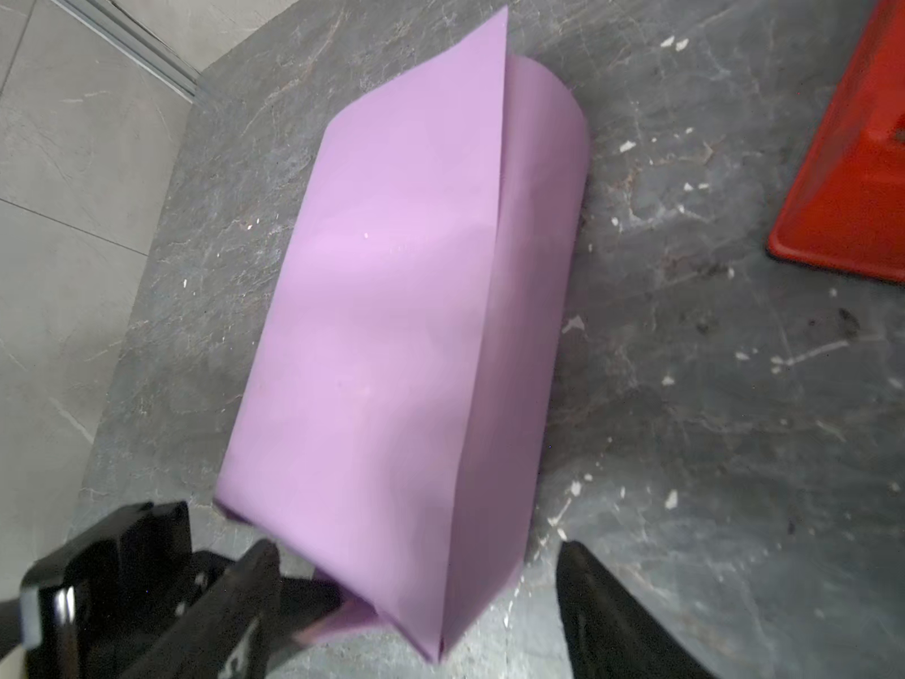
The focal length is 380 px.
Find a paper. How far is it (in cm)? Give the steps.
Position in the image: (384, 446)
Endpoints: (337, 629), (510, 56)
Size in pixels = √((510 - 337)² + (629 - 56)²) = 599 px
Real size ≈ 23.4 cm
Depth = focal length · real size / size in pixels = 380 · 23.4 / 599 = 14.8 cm
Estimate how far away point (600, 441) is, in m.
0.17
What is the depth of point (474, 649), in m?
0.18
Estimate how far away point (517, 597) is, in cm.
17.7
